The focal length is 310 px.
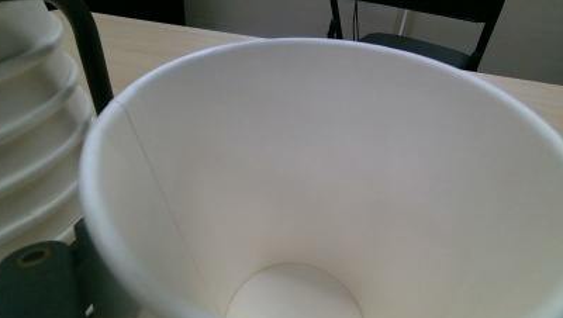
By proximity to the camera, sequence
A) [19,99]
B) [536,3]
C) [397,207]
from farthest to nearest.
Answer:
[536,3] > [397,207] > [19,99]

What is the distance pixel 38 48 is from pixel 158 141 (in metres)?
0.041

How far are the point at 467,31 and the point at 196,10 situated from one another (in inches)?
50.63

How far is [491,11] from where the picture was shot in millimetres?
691

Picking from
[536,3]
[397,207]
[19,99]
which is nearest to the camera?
[19,99]

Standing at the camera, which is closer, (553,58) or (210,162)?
(210,162)

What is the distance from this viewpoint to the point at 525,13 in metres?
1.094

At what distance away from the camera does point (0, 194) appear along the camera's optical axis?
0.254ft

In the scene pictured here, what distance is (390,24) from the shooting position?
1.276 meters

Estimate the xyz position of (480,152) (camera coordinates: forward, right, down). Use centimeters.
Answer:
(7.8, 5.1, -0.2)

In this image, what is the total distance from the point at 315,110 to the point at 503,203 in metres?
0.055

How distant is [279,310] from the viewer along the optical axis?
13.8 cm

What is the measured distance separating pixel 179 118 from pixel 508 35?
1457 millimetres

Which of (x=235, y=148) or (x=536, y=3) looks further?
(x=536, y=3)

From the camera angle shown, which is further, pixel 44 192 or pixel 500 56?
pixel 500 56

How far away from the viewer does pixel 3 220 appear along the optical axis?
81 mm

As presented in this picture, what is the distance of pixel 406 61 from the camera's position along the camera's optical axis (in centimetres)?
8.6

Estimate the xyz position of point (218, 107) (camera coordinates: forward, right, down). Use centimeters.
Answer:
(9.2, -1.9, -1.6)

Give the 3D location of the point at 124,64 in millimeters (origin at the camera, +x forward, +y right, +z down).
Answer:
(342, -178, -108)

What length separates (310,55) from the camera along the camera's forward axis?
9.2 cm

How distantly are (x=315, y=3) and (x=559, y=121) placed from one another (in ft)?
4.215

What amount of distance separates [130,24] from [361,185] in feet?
1.579

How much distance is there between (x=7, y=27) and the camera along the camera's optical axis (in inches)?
2.85
